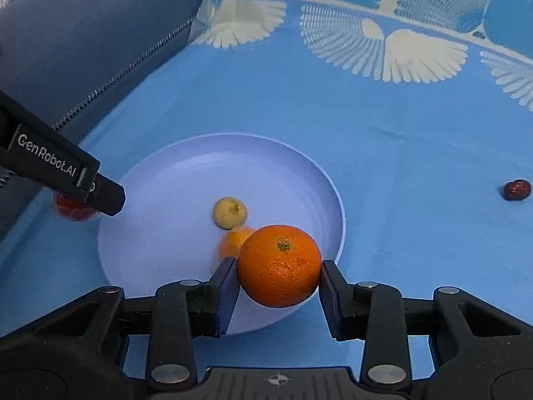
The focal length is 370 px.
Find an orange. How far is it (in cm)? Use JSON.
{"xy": [278, 267], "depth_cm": 12.9}
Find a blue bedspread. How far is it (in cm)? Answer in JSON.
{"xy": [417, 161], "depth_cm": 36.0}
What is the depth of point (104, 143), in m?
0.366
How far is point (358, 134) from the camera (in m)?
0.391
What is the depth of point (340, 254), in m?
0.259
